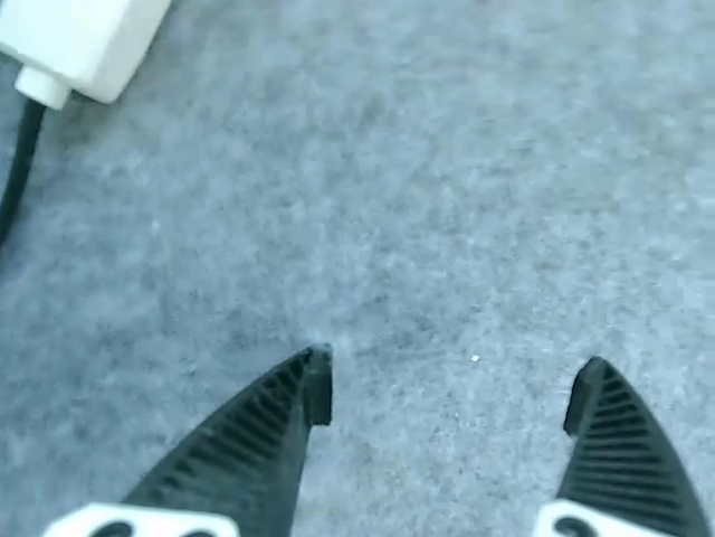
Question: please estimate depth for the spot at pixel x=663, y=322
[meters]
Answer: 0.152 meters.

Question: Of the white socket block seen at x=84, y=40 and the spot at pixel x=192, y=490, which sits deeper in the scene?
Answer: The white socket block seen at x=84, y=40.

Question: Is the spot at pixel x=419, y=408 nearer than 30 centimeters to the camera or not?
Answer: Yes.

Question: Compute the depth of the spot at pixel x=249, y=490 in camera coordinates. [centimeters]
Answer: 8.3 centimeters.

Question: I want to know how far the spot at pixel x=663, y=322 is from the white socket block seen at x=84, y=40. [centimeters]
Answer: 17.6 centimeters.

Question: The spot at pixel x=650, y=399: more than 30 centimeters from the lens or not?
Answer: No.

